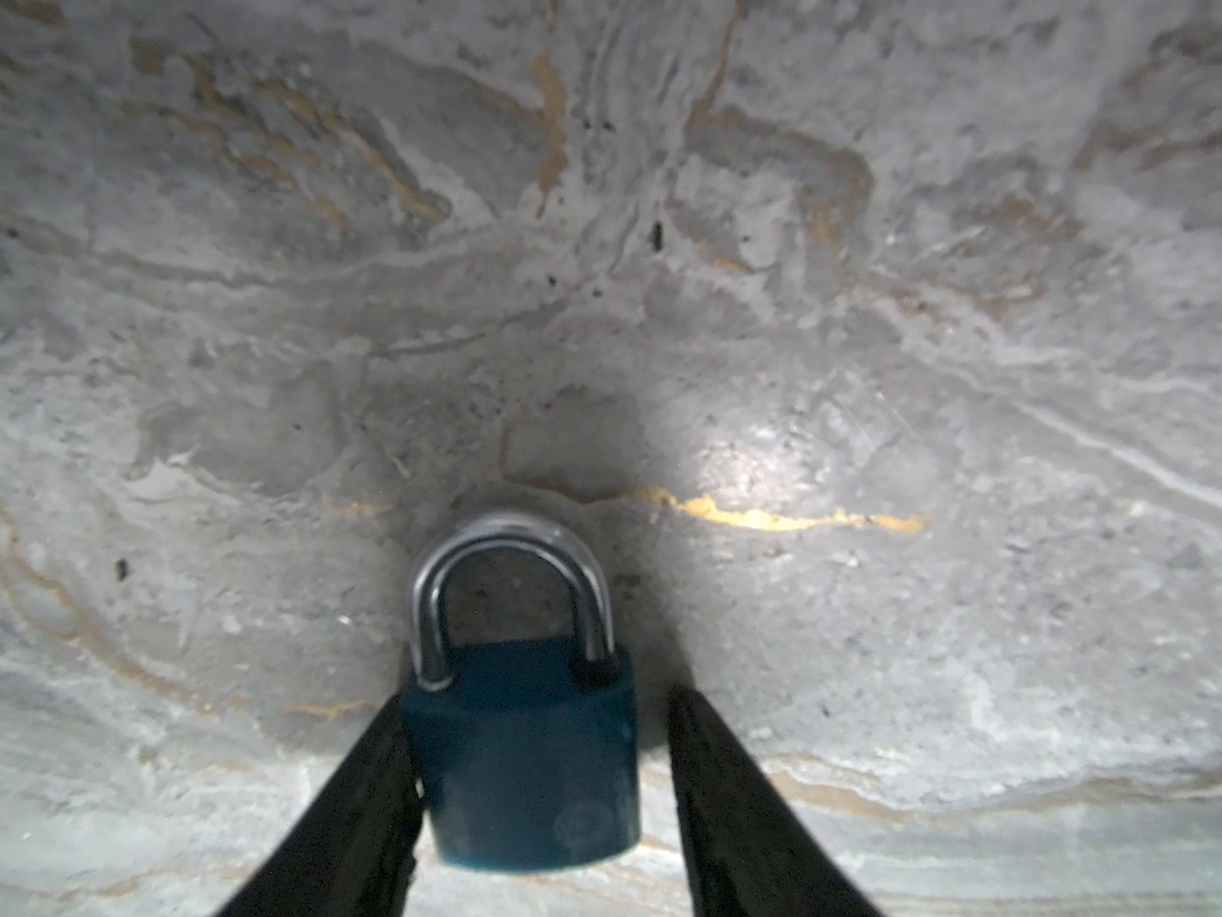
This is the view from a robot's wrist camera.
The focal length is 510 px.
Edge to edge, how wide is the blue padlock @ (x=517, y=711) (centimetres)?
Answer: 3.8
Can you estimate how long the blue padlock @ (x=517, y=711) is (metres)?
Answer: 0.058
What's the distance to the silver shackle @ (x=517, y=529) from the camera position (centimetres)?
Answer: 7.9
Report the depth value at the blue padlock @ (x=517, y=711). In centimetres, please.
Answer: 8.1
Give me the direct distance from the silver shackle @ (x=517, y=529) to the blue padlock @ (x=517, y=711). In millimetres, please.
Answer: 27
